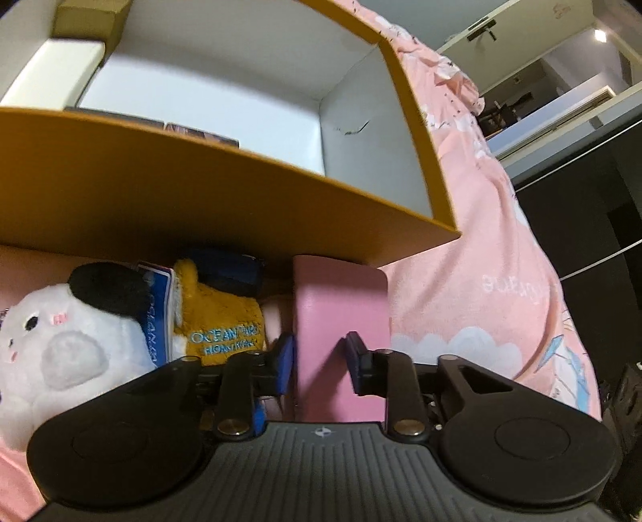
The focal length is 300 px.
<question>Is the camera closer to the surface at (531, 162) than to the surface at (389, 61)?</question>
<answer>no</answer>
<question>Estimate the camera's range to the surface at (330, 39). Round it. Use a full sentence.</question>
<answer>Looking through the camera, the surface at (330, 39) is about 22cm away.</answer>
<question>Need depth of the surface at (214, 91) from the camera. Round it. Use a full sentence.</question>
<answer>The surface at (214, 91) has a depth from the camera of 22cm.</answer>
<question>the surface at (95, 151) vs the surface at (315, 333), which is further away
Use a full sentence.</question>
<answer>Of the surface at (95, 151) and the surface at (315, 333), the camera is farther from the surface at (315, 333).</answer>
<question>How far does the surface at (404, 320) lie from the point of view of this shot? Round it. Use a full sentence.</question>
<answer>The distance between the lens and the surface at (404, 320) is 22cm.</answer>
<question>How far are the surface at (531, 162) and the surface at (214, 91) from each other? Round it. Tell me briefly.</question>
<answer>Straight-line distance, the surface at (531, 162) to the surface at (214, 91): 203cm.</answer>
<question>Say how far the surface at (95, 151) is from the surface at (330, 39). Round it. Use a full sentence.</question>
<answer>Taking depth into account, the surface at (95, 151) and the surface at (330, 39) are 25cm apart.</answer>
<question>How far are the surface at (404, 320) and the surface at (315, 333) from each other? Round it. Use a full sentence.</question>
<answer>From the surface at (404, 320) to the surface at (315, 333) it is 9cm.</answer>
